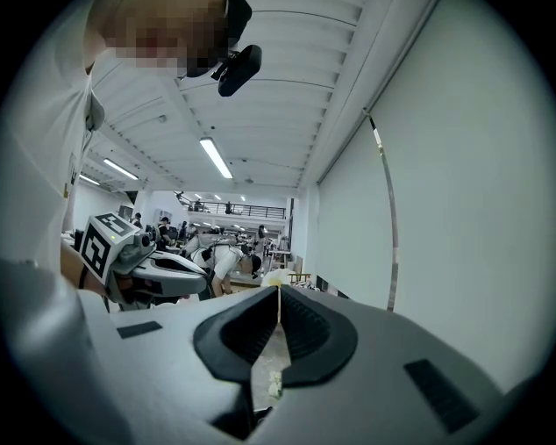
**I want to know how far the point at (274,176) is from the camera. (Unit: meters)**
3.210 meters

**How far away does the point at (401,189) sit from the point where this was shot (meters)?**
0.695 meters

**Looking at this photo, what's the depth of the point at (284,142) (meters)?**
2.039 meters

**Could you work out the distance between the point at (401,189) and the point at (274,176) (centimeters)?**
283.4 centimeters

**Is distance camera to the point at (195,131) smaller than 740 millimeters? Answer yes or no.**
No

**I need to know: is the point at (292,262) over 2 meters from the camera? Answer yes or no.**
Yes

